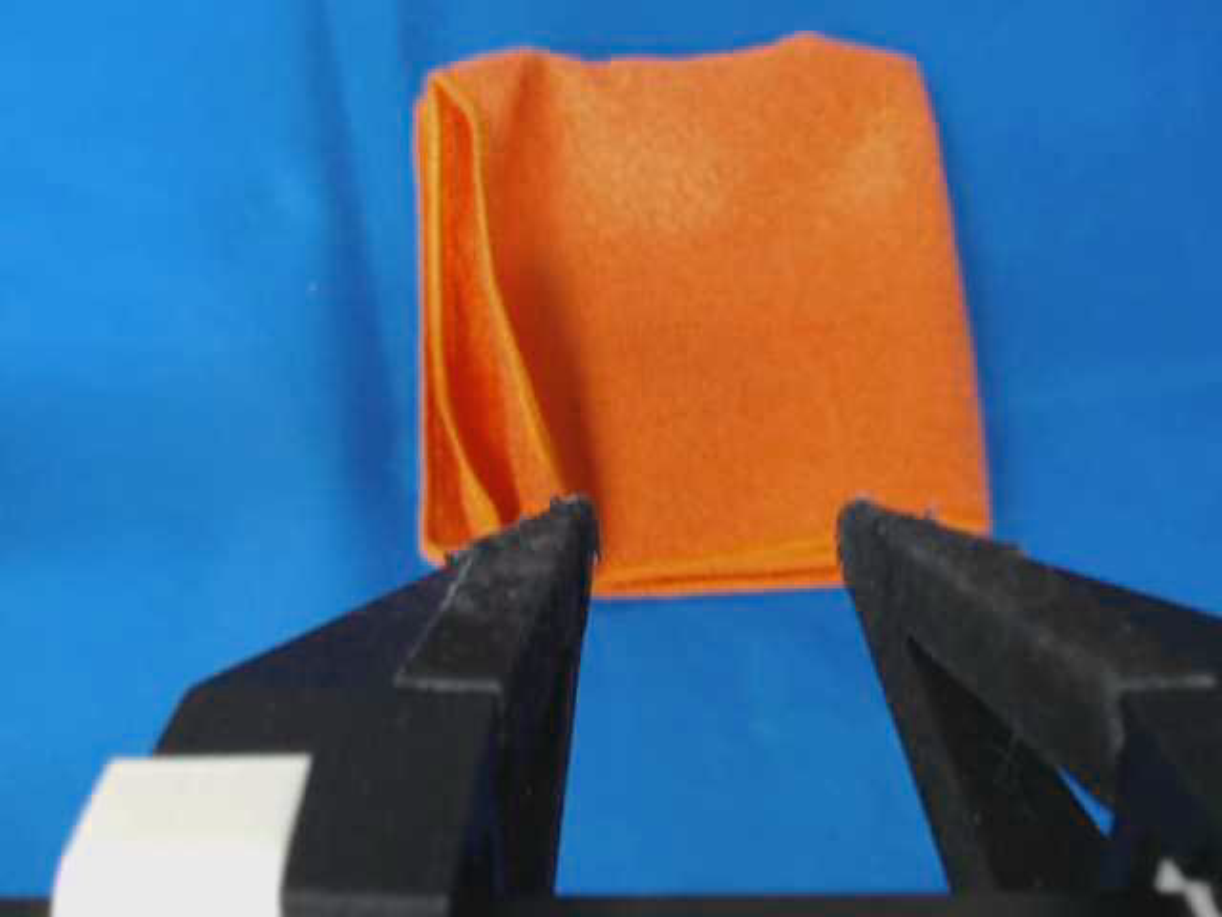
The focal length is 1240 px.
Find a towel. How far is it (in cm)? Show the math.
Pixel: (694, 316)
Edge pixels: (422, 331), (964, 302)
Apparent span = √((964 - 422)² + (331 - 302)²) = 543 px
Physical span ≈ 14.6 cm
Depth = focal length × physical span / apparent span = 1240 × 14.6 / 543 = 33.3 cm
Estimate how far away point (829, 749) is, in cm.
31.6
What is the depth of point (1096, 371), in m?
0.343
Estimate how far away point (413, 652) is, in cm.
9.6
